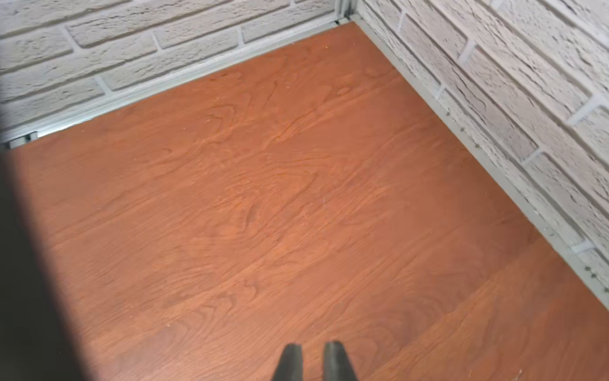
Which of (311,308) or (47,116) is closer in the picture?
(311,308)

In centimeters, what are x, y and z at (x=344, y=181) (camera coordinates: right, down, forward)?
(6.3, -1.3, 47.5)

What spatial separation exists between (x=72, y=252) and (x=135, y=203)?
9.3cm

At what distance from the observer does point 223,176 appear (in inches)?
18.50

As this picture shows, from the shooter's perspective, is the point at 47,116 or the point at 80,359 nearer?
the point at 80,359

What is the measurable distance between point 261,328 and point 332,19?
598 millimetres

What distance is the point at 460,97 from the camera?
52.9 cm

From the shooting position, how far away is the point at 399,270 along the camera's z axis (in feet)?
1.373

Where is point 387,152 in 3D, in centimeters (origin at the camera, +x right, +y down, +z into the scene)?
(14.0, -6.0, 50.3)

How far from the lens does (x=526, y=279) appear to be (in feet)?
1.378

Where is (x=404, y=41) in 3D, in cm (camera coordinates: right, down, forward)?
(20.1, -27.7, 59.7)

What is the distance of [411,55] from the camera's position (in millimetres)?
593

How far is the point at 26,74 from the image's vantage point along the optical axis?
476 mm

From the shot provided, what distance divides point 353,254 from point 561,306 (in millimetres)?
295

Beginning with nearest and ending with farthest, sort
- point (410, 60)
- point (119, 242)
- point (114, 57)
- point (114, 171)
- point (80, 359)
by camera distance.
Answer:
1. point (80, 359)
2. point (119, 242)
3. point (114, 171)
4. point (114, 57)
5. point (410, 60)

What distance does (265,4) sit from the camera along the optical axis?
1.955 feet

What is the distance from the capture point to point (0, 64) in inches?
17.77

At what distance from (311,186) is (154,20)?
1.211ft

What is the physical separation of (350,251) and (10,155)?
20.56 inches

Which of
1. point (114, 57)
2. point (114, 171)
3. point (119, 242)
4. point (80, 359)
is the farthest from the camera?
point (114, 57)

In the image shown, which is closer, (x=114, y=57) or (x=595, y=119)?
(x=595, y=119)

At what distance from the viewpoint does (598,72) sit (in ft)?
1.134

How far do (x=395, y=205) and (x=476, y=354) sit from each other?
8.14 inches
